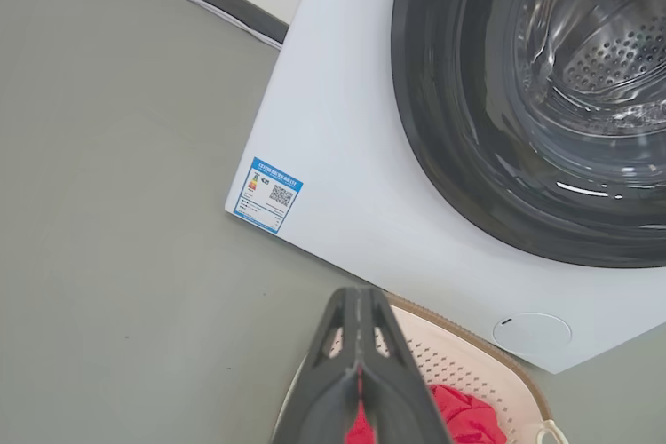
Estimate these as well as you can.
To get the red garment @ (467, 414) onto the blue-bordered washer label, is the required image direction down or up?
=> Up.
On the image's horizontal axis, does the blue-bordered washer label fall left or right of the basket @ (463, 362)?
=> Left.
For the red garment @ (467, 414), the stationary target, which direction must the blue-bordered washer label be moved horizontally in the image?
=> Right.
To land on the basket @ (463, 362), should the blue-bordered washer label move up or down on screen?
=> Down.
Can you tell me if the blue-bordered washer label is too wide for a gripper that opens to 20 centimeters? Reply YES or NO.
=> NO.
